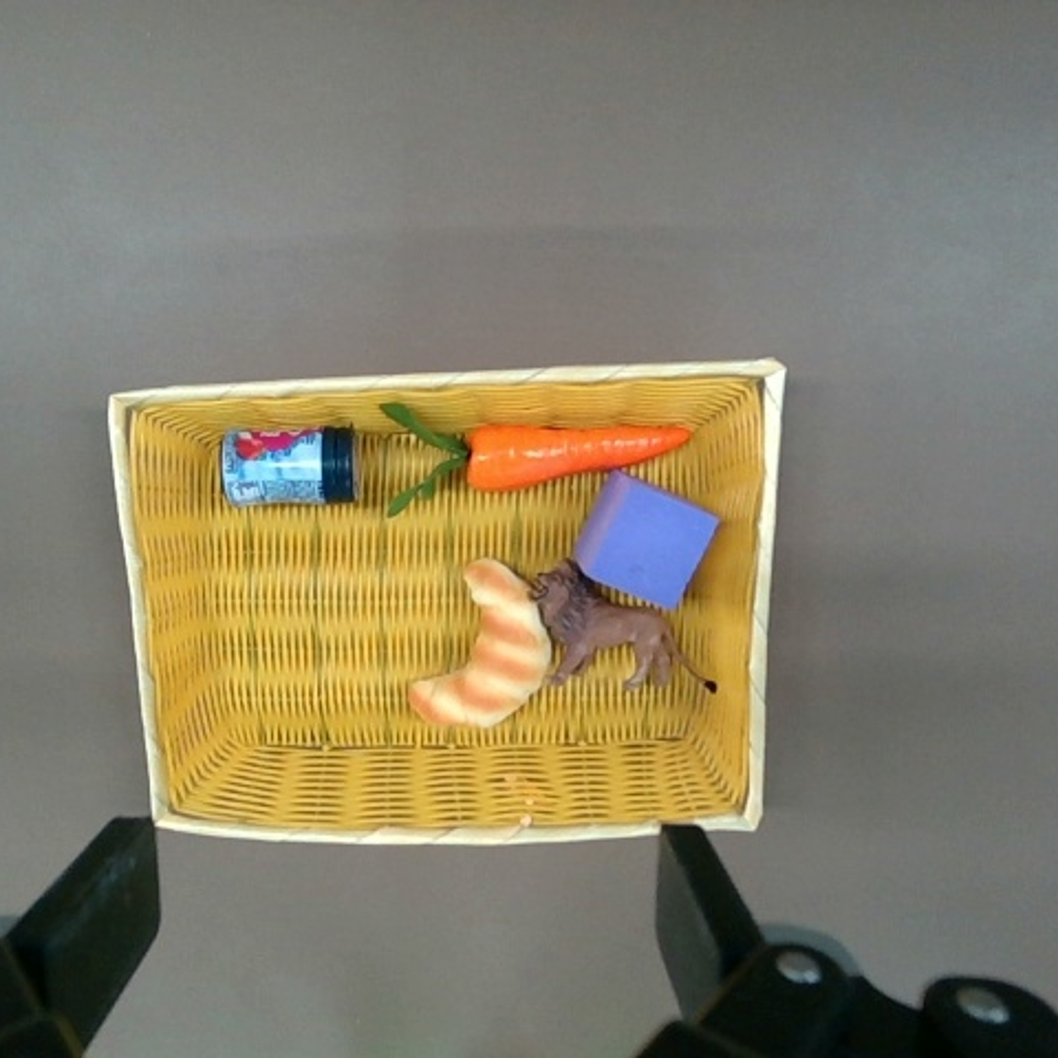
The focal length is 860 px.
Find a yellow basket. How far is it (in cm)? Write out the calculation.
Pixel: (446, 382)
Opposite edges: (132, 623), (767, 596)
Size in pixels = sqrt((767 - 132)**2 + (623 - 596)**2) = 636 px
Physical size ~ 38.5 cm
Distance = focal length * physical size / size in pixels = 860 * 38.5 / 636 = 52.1 cm
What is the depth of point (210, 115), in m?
0.530
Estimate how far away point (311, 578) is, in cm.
57.5
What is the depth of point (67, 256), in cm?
54.6
